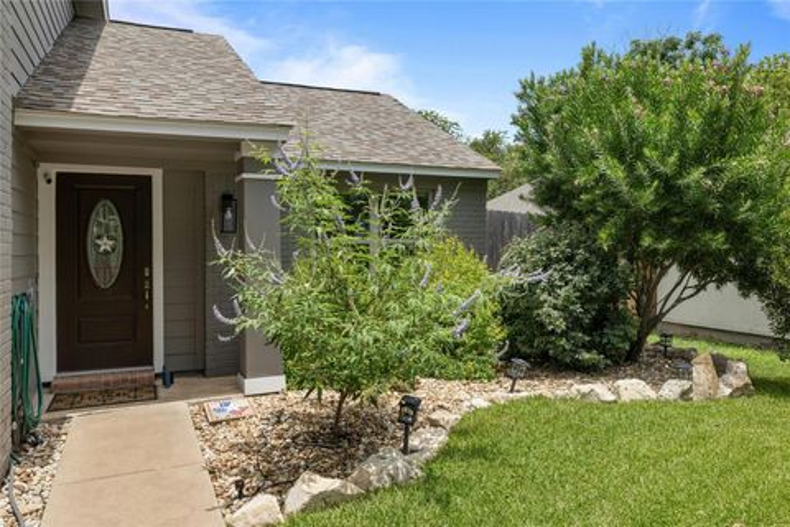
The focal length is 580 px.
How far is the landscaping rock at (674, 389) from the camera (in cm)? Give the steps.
Opposite edges: (658, 390), (690, 391)
Physical size ≈ 33.4 cm
Apparent size = √((690 - 658)² + (391 - 390)²) = 32 px
Depth = focal length · physical size / apparent size = 580 · 33.4 / 32 = 605.4 cm
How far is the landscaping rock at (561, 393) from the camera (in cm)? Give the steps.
Opposite edges: (549, 397), (577, 392)
Physical size ≈ 28.6 cm
Apparent size = √((577 - 549)² + (397 - 392)²) = 28 px
Depth = focal length · physical size / apparent size = 580 · 28.6 / 28 = 592.4 cm
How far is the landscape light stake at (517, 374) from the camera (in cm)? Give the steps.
Opposite edges: (526, 360), (509, 392)
Physical size ≈ 37.3 cm
Apparent size = √((526 - 509)² + (392 - 360)²) = 36 px
Depth = focal length · physical size / apparent size = 580 · 37.3 / 36 = 600.9 cm
